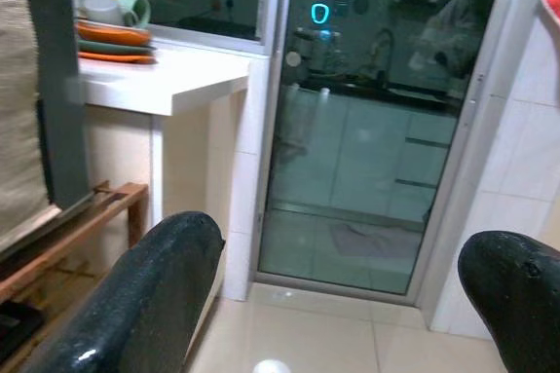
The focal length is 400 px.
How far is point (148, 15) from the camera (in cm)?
87.4
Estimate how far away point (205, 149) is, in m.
0.854
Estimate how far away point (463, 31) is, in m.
1.087
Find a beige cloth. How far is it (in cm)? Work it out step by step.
Pixel: (24, 206)
Edges: (29, 12), (29, 232)
Size in pixels = 232 - 12 = 220 px
Physical size: about 21.8 cm
Distance from the camera = focal length * physical size / size in pixels = 400 * 21.8 / 220 = 39.6 cm
